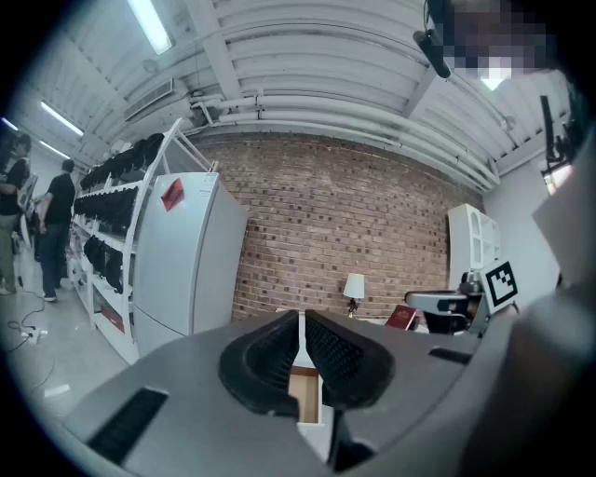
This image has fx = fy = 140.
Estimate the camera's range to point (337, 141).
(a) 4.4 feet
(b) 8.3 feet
(a) 4.4 feet
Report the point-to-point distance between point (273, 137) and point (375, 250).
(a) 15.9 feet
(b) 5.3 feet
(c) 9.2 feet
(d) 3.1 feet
(b) 5.3 feet
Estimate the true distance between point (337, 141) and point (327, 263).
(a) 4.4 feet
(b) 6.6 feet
(a) 4.4 feet
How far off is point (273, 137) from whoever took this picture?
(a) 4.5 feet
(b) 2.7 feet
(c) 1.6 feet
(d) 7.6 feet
(a) 4.5 feet
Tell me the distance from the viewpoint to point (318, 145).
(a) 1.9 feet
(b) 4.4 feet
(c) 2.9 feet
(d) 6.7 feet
(b) 4.4 feet
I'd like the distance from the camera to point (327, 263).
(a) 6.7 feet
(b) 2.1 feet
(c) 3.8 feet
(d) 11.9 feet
(c) 3.8 feet
